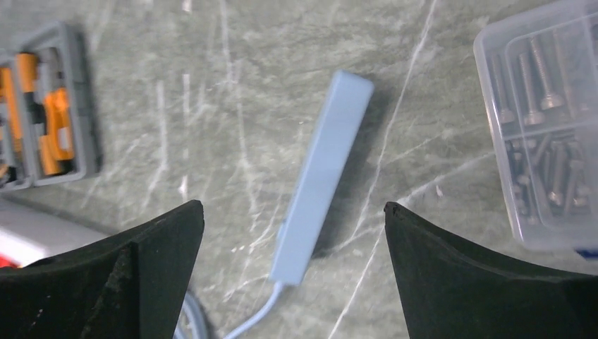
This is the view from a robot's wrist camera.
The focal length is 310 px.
Question: The white plastic power strip at (x=38, y=236) — how far ahead of the fingertips along the approach axis?
Answer: 8.9 cm

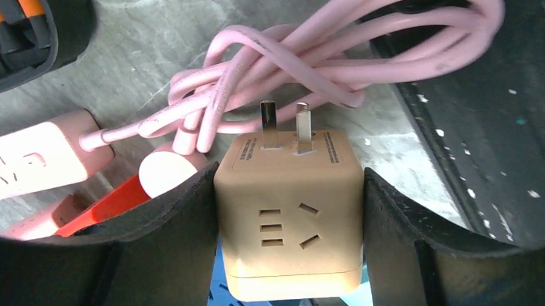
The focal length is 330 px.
Question: The white plug at (x=35, y=160) — how far ahead of the fingertips along the approach axis?
Answer: 4.1 cm

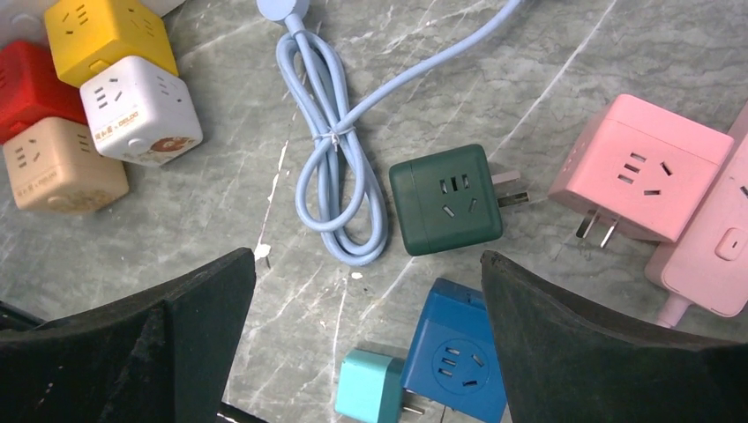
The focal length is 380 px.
Question: The red cube adapter at (x=37, y=97) — how far ahead of the fingertips along the approach axis?
Answer: 15.9 cm

